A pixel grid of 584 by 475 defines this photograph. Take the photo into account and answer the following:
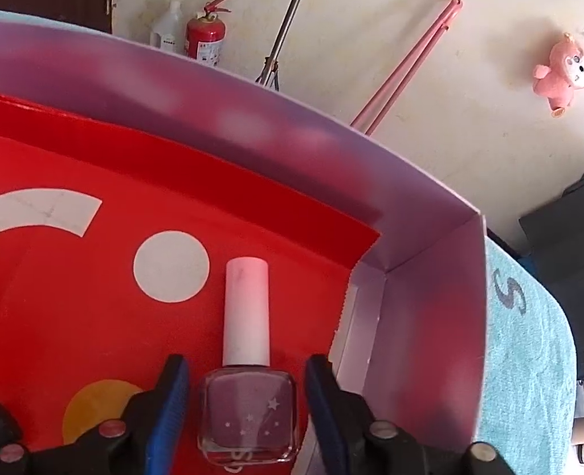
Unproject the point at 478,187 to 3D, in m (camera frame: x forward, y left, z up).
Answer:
(1.209, -0.724, 0.207)

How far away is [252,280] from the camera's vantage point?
12.9cm

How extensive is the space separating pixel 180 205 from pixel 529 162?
4.209ft

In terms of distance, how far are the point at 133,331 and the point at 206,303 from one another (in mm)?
32

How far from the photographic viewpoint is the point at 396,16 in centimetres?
83.3

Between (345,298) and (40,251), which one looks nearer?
(40,251)

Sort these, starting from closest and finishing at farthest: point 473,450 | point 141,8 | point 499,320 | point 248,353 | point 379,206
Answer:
point 473,450
point 248,353
point 379,206
point 499,320
point 141,8

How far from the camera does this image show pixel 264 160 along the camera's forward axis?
136 millimetres

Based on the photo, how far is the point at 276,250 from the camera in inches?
6.07

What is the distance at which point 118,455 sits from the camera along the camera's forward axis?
5.6 centimetres

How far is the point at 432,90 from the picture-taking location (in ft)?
3.209

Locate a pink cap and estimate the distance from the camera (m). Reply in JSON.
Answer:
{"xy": [247, 312], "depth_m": 0.123}

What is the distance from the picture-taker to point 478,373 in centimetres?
9.1

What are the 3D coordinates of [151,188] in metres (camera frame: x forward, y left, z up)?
(0.148, 0.063, 0.023)

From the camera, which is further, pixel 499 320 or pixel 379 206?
pixel 499 320

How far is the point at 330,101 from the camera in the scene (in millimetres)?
1153

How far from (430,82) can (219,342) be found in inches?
42.86

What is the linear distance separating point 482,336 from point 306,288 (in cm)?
7.8
